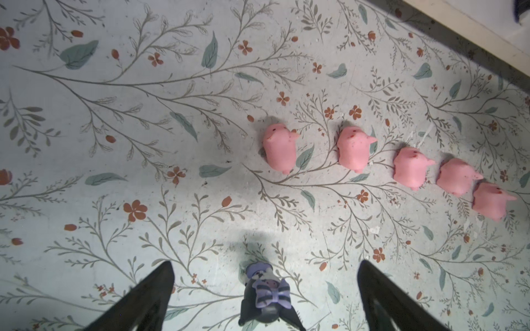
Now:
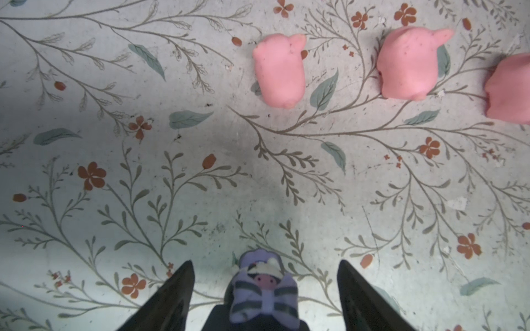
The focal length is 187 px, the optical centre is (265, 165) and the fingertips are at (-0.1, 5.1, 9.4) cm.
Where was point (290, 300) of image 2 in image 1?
[286, 293]
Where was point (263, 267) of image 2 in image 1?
[266, 275]
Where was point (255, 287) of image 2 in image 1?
[268, 288]
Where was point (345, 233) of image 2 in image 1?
[311, 249]
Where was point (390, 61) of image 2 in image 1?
[344, 147]
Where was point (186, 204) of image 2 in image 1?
[208, 231]
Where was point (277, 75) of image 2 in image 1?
[281, 154]
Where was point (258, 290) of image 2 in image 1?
[270, 289]
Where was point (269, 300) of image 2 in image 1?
[275, 294]
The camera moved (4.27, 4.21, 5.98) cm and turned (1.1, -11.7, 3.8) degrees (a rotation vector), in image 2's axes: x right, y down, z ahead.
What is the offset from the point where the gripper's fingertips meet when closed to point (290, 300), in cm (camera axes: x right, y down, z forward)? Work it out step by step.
Same point in image 1: (286, 293)
Lens distortion: small
Without the rotation = (286, 293) rotated by (-1.1, 11.7, -3.8) degrees = (336, 302)
Parallax in x = 336 − 290 = 46 px
Pixels from centre = 336 − 265 = 71 px
Depth = (focal length × move right − pixels from centre × move ahead) ÷ parallax = (187 × 4.27 − 71 × 5.98) ÷ 46 = (798.49 − 424.58) ÷ 46 = 373.91 ÷ 46 = 8.1 cm
Right of the camera ≈ 1.1 cm
Down from the camera ≈ 5.5 cm
Offset = (right, down, depth) − fingertips = (1.1, 5.5, 8.1) − (-0.1, 5.1, 9.4) = (1.2, 0.4, -1.3) cm
Would the fingertips close on that exact spot? yes
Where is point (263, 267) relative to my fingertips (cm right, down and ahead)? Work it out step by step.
Same point in image 1: (266, 275)
Lens distortion: small
Without the rotation = (266, 275) rotated by (-1.1, 11.7, -3.8) degrees = (313, 281)
Parallax in x = 313 − 263 = 50 px
Pixels from centre = 313 − 265 = 48 px
Depth = (focal length × move right − pixels from centre × move ahead) ÷ parallax = (187 × 4.27 − 48 × 5.98) ÷ 50 = (798.49 − 287.04) ÷ 50 = 511.45 ÷ 50 = 10.2 cm
Right of the camera ≈ -0.1 cm
Down from the camera ≈ 5.2 cm
Offset = (right, down, depth) − fingertips = (-0.1, 5.2, 10.2) − (-0.1, 5.1, 9.4) = (0.0, 0.1, 0.8) cm
Would the fingertips close on that exact spot? maybe
